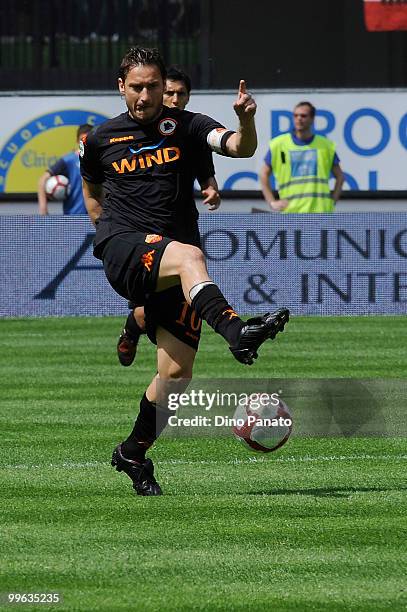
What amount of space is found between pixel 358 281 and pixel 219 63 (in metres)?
12.5

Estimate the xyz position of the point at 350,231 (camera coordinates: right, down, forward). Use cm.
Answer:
(151, -77, 3403)

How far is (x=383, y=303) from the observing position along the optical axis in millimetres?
34031

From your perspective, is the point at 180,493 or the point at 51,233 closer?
the point at 180,493

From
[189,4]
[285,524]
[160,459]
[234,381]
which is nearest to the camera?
[285,524]

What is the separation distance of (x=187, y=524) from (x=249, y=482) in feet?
7.49

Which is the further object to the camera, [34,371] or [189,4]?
[189,4]

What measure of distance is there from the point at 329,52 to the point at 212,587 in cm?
3606

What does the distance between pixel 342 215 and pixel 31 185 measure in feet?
29.0

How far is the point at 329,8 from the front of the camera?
47.6 metres

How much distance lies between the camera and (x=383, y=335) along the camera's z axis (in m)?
30.3

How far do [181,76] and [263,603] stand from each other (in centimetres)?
1089

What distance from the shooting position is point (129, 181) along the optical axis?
15328 mm

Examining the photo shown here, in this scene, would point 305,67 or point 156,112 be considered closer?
point 156,112

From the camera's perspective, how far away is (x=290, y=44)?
47156 millimetres

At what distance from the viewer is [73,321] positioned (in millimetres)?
33344

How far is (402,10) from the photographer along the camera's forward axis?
4312 cm

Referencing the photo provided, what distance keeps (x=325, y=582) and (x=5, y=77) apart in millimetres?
33514

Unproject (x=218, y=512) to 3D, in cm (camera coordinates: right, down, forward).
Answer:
(6, 88, 1411)

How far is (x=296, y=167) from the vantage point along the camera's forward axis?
35812 millimetres

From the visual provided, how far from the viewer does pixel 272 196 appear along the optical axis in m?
36.0

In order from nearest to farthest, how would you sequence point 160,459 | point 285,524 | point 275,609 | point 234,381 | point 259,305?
point 275,609
point 285,524
point 160,459
point 234,381
point 259,305

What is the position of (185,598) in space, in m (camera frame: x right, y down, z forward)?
(-0.06, 0.98, 11.09)
